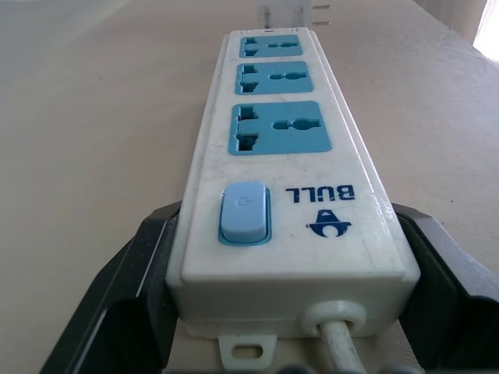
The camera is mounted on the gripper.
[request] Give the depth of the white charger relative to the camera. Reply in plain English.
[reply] The white charger appears at a camera distance of 70 mm.
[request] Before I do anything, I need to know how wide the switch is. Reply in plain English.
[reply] For the switch, the width is 10 mm.
